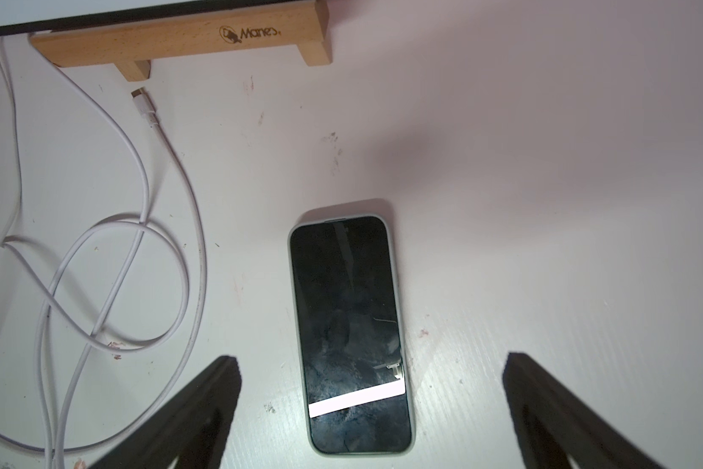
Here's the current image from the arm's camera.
How much reach is still needed along the approach axis to get level with the phone at (343,270)? Reply in plain English.
=> For the fingertips to be even with the phone at (343,270), the arm must advance 9.8 cm.
How much reach is still needed along the approach axis to get level with the wooden stand at (125,45)? Reply in plain English.
=> For the fingertips to be even with the wooden stand at (125,45), the arm must advance 14.1 cm.
what correction lines the end effector up with the wooden stand at (125,45)? horizontal and vertical
Reply in plain English.
=> For a straight-on approach to the wooden stand at (125,45), shift the end effector 15.5 cm left and 9.5 cm up.
Can you confirm the jaws are lined up with the phone at (343,270) to within 2 cm? True or false?
=> false
